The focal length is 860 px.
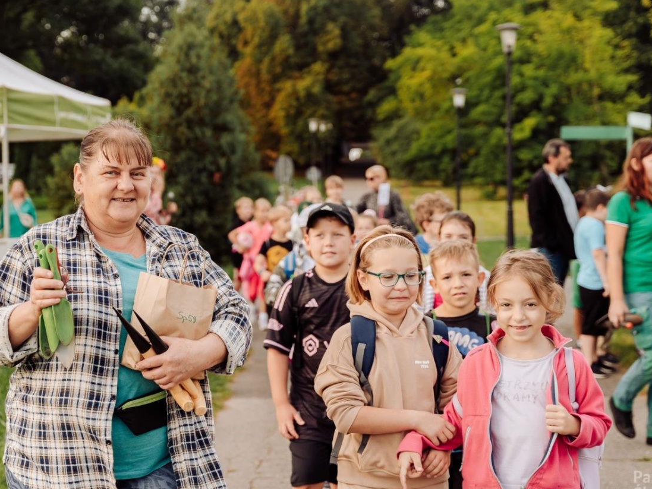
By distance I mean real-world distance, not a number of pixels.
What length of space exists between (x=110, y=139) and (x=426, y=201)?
4296 mm

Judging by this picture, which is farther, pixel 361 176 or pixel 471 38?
pixel 361 176

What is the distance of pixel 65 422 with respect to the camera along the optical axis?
101 inches

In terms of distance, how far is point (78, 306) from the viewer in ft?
8.41

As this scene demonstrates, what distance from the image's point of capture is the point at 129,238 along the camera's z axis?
9.28 ft

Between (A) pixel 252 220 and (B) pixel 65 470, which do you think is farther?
(A) pixel 252 220

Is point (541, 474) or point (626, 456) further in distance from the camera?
point (626, 456)

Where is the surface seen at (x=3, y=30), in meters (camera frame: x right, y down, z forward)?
(-17.66, -11.71, 46.60)

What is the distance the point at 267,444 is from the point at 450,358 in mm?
3568

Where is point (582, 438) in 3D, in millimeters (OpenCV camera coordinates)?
(848, 642, 2864)

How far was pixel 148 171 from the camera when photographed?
9.37ft

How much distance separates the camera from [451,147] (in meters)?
44.2

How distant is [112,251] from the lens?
2776mm

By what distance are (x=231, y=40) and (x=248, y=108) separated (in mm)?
5700

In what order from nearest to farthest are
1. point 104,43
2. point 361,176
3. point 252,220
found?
point 252,220 → point 104,43 → point 361,176

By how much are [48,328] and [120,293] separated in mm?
289

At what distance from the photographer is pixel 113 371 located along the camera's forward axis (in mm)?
2607

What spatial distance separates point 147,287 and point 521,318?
1.29 meters

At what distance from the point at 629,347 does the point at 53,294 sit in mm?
8116

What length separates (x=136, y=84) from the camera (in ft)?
169

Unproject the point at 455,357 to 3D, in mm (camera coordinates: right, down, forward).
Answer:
(492, 429, 3277)

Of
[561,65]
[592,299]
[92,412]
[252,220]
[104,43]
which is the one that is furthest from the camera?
[104,43]

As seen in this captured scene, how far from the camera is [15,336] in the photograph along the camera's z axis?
2.49 meters
